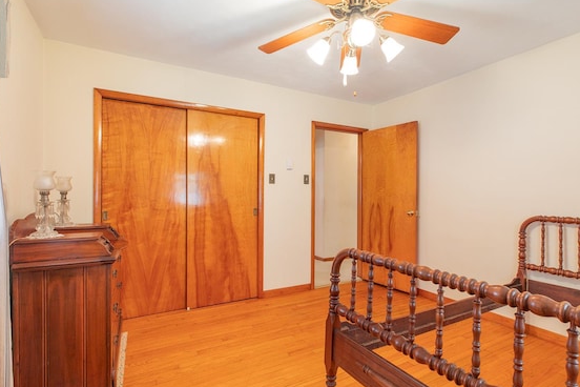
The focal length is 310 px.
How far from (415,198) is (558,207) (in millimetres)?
1243

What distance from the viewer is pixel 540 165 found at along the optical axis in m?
2.46

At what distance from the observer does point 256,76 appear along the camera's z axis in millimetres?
3151

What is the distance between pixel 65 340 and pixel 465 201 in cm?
325

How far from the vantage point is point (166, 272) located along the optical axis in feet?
9.66

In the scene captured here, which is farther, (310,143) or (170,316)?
(310,143)

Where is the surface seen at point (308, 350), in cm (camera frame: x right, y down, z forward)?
(14, 114, 225)

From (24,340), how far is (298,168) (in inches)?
105

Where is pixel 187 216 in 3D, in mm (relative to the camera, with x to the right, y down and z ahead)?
(-992, 220, 3036)

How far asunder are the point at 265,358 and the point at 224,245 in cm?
131

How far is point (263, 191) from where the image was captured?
3.36 meters

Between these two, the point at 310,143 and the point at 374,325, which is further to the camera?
the point at 310,143

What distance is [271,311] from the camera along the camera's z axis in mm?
2984

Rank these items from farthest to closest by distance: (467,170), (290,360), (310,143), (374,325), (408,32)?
1. (310,143)
2. (467,170)
3. (290,360)
4. (408,32)
5. (374,325)

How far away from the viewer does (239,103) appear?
10.6 ft

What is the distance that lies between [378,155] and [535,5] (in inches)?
81.6

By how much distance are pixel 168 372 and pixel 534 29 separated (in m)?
3.42

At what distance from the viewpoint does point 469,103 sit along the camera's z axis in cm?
297

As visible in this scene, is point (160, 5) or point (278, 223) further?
point (278, 223)

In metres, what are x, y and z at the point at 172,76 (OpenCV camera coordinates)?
(-1.09, -1.10, 2.93)

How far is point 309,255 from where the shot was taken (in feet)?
12.0

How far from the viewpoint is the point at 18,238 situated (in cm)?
156

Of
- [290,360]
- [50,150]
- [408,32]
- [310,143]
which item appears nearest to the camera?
[408,32]
